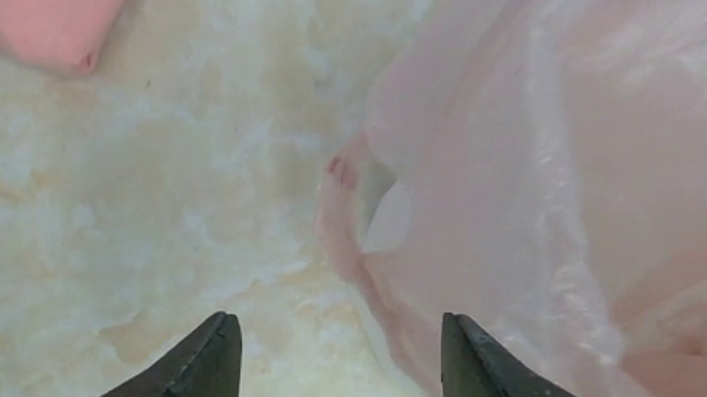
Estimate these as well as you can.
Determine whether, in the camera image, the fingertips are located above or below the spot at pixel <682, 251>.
below
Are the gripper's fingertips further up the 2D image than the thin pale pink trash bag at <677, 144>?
no
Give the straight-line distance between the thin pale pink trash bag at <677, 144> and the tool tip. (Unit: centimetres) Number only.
23.5
